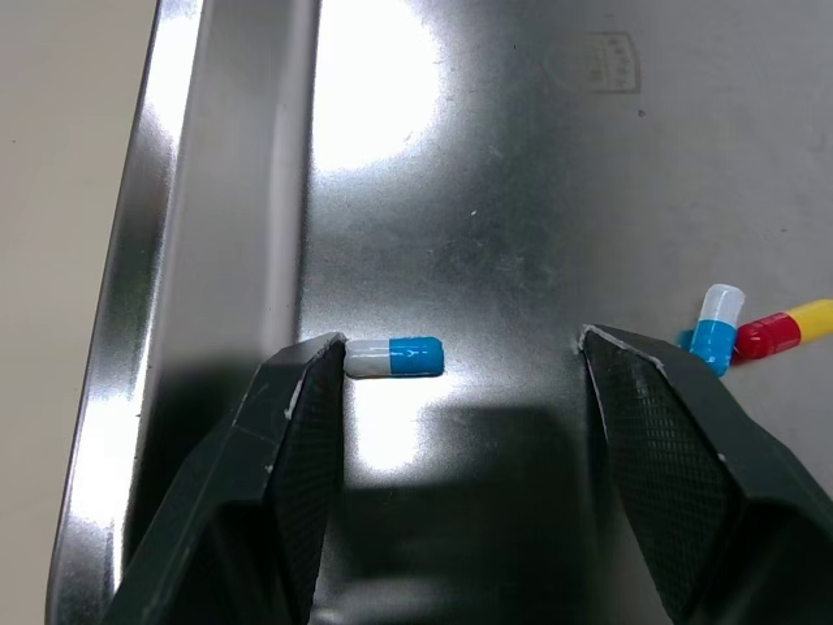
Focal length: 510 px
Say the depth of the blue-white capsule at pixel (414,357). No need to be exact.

4 in.

